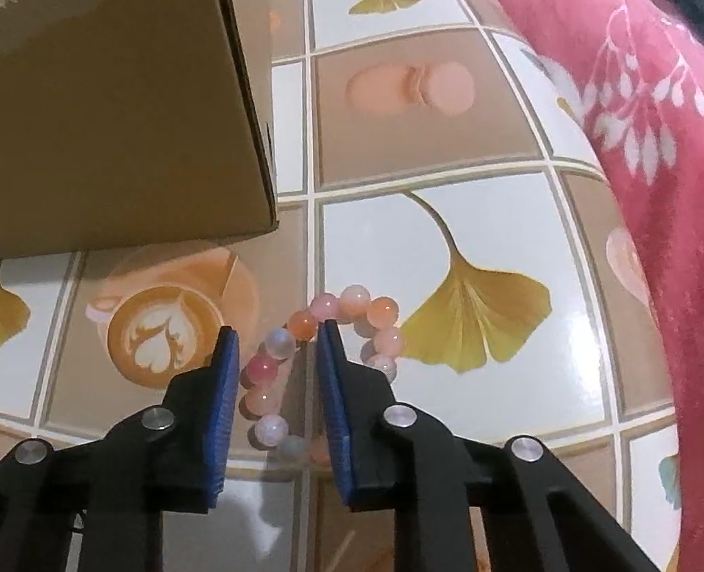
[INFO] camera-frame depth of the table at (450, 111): 18cm
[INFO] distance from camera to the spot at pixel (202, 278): 15cm
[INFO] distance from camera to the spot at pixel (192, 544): 11cm
